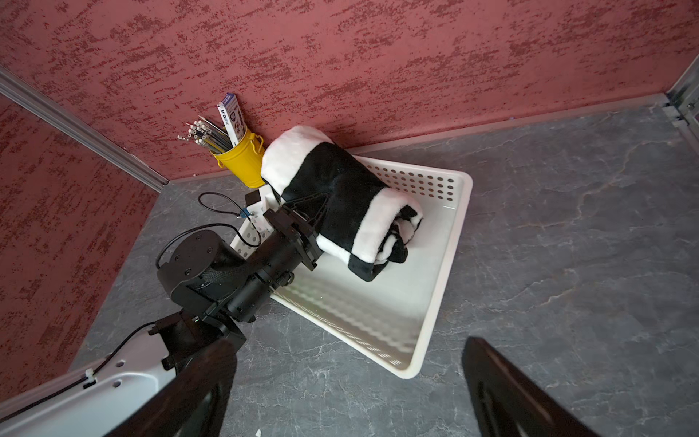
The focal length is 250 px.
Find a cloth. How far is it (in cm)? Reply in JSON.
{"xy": [370, 223], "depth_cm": 31.4}
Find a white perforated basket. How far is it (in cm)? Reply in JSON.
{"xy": [379, 314], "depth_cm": 37.3}
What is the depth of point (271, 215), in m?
0.33
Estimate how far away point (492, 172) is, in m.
0.42
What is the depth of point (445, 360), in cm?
32.1
